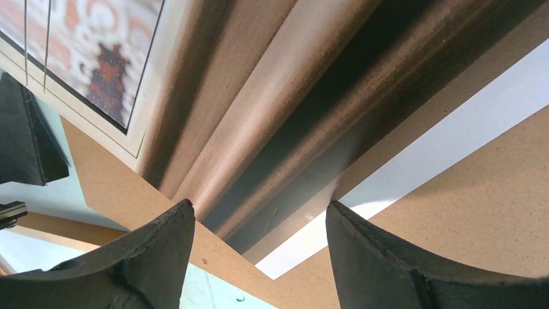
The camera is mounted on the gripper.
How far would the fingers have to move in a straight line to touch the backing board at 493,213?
Approximately 9.7 cm.
